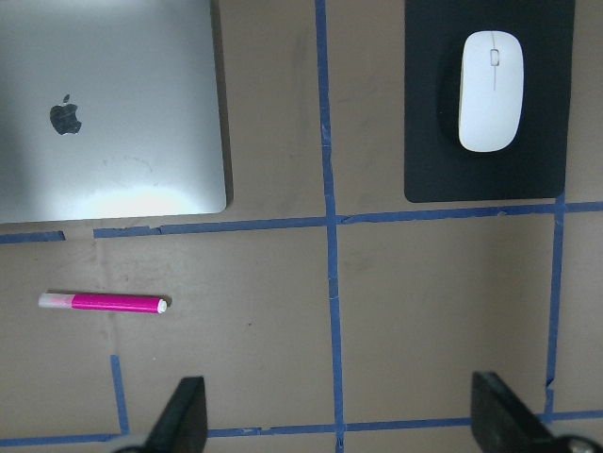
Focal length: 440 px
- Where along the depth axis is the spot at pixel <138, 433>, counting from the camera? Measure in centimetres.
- 50.6cm.
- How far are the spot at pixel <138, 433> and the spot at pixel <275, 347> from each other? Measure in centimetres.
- 19.2cm.
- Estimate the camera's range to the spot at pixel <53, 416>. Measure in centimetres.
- 50.3cm.
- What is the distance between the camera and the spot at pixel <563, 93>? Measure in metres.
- 0.435m.
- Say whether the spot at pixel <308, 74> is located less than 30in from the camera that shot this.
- Yes.
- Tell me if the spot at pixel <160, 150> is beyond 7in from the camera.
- Yes.
